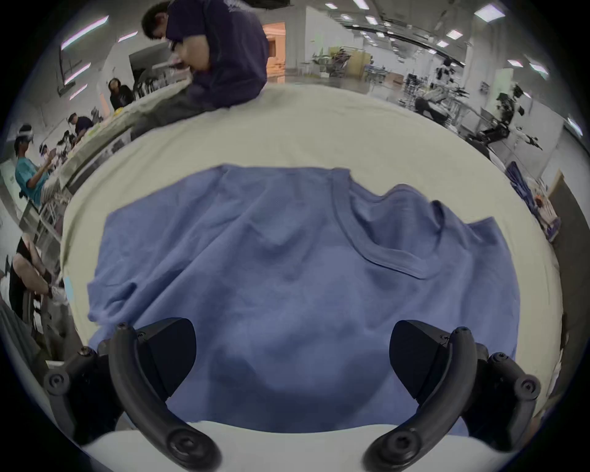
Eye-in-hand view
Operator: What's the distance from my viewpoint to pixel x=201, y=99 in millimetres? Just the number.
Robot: 379
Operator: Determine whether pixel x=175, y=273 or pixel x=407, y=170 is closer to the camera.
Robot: pixel x=175, y=273
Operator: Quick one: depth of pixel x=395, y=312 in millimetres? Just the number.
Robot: 108
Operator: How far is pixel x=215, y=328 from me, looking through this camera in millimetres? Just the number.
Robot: 101
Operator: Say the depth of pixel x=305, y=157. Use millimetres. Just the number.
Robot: 224
